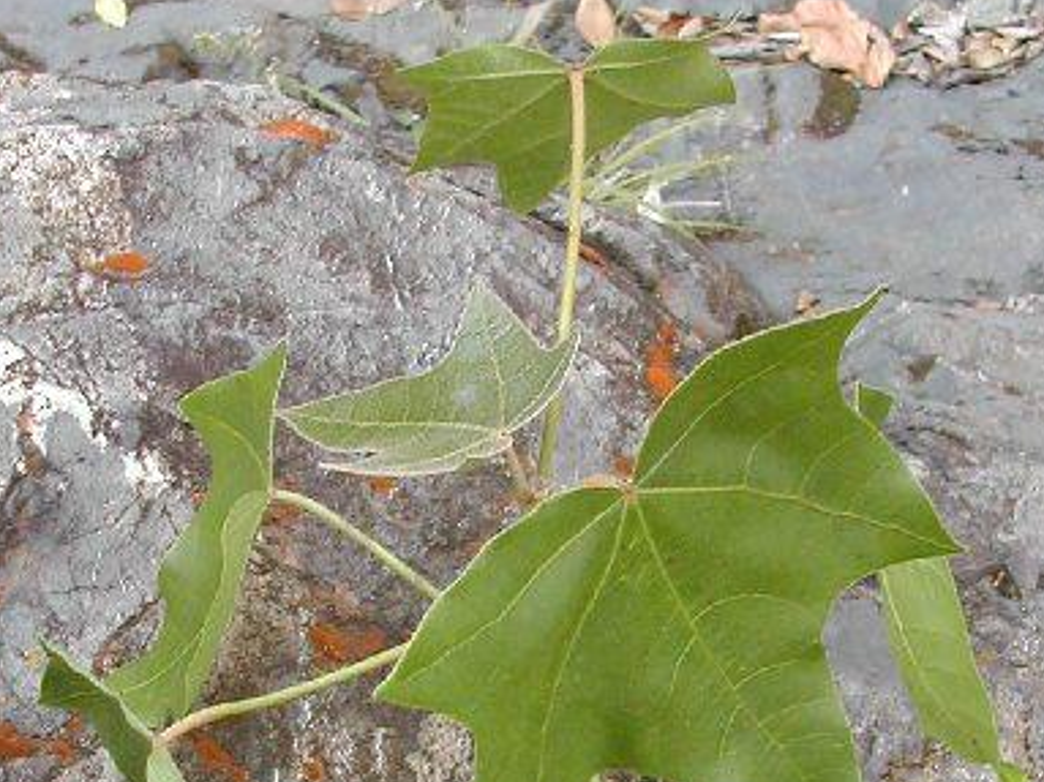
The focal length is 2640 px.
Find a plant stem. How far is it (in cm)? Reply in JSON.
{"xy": [565, 268], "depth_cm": 80.9}
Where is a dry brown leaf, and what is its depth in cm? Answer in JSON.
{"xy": [835, 39], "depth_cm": 127.7}
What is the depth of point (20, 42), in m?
1.357
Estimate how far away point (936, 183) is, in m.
1.231
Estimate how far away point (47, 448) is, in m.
0.870
